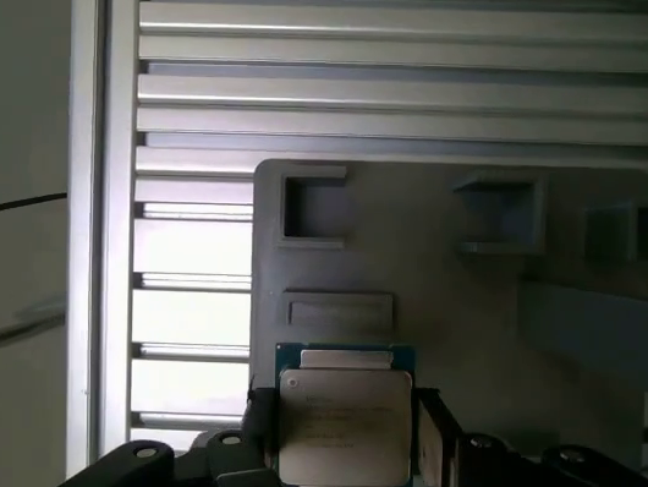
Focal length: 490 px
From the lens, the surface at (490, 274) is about 265 millimetres away.
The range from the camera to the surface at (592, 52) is 272 millimetres.
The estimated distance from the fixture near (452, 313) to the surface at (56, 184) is 1109 millimetres.
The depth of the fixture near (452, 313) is 264 millimetres.
